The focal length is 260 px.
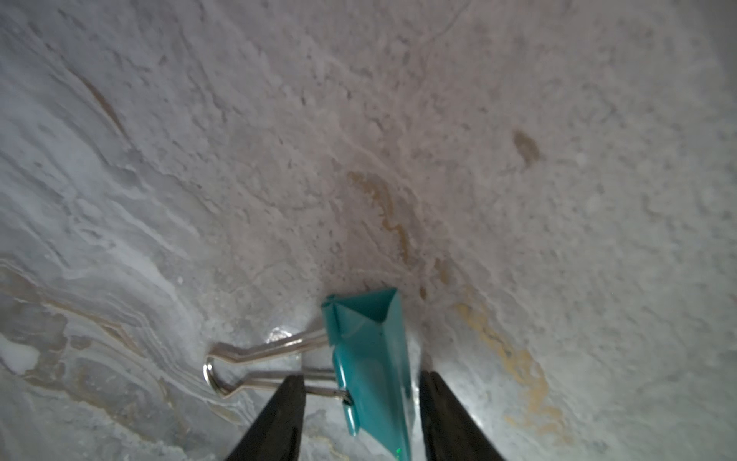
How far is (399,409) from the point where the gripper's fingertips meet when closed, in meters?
0.02

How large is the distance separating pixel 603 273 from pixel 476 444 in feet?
0.21

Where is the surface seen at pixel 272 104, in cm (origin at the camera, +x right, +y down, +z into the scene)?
(-2.7, -3.7, 7.8)

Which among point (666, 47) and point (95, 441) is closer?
point (666, 47)

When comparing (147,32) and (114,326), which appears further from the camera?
(114,326)

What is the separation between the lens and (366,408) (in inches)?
3.66

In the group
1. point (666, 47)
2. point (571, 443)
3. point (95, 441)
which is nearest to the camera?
point (666, 47)

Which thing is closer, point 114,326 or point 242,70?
point 242,70

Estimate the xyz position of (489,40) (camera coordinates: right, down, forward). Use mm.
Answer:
(35, -50, 70)

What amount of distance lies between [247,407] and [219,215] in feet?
0.25

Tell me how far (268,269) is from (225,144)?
0.04 m

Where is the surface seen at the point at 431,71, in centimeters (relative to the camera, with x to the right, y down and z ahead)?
(2.0, -4.4, 7.3)

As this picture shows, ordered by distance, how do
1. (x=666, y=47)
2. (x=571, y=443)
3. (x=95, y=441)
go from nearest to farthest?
(x=666, y=47) < (x=571, y=443) < (x=95, y=441)

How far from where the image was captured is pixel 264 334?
98 millimetres

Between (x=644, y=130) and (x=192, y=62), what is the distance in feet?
0.43

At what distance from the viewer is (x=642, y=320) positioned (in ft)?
0.28

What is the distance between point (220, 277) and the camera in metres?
0.09

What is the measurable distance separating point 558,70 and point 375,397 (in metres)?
0.11

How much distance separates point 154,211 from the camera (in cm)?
9.0

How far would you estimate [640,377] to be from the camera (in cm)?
9.0

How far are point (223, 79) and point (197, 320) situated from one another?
80 millimetres

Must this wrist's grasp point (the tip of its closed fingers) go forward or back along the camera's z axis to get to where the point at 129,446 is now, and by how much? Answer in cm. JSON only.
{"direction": "forward", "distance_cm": 2.3}

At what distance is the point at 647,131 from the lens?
0.07m

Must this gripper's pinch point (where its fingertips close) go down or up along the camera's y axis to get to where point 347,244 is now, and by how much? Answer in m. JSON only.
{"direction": "up", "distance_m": 0.048}

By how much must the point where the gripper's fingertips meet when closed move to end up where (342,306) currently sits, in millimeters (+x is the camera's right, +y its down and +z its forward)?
(-7, -28, -8)

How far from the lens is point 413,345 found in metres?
0.09

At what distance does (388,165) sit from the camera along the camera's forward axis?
0.08 m
